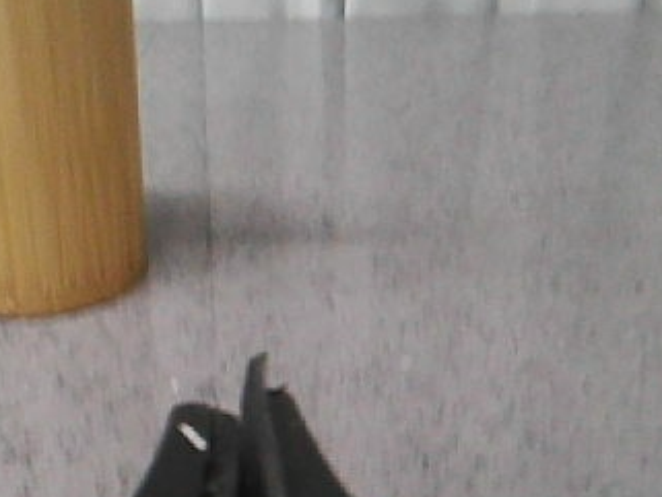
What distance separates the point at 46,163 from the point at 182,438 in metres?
0.256

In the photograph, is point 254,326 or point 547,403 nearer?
point 547,403

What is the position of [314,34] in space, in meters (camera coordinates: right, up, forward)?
(-0.012, 0.155, 0.731)

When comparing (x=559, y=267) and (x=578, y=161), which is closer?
(x=559, y=267)

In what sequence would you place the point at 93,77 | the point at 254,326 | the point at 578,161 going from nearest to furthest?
the point at 93,77 → the point at 254,326 → the point at 578,161

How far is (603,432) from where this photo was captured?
313 millimetres

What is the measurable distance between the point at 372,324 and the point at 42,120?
13.5cm

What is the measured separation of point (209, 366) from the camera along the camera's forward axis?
0.339 m

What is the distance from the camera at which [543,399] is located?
1.073 ft

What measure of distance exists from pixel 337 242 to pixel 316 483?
33.2cm

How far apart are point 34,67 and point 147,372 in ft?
0.354

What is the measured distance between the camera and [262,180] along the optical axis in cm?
48.4

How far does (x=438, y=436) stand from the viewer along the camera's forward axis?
1.013 feet

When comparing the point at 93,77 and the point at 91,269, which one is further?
the point at 91,269

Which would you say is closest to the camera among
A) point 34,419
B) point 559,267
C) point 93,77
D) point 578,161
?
point 34,419

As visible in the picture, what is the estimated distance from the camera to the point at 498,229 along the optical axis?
436 mm

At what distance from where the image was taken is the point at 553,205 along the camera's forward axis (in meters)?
0.460

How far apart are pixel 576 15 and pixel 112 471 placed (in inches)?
22.91

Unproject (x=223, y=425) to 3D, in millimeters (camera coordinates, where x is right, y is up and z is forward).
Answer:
(-11, -18, 105)

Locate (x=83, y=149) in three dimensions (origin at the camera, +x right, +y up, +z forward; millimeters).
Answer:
(-86, 34, 345)

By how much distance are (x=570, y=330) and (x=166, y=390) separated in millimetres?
141

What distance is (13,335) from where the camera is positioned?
35.5 cm

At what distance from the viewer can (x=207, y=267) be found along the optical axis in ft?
1.320
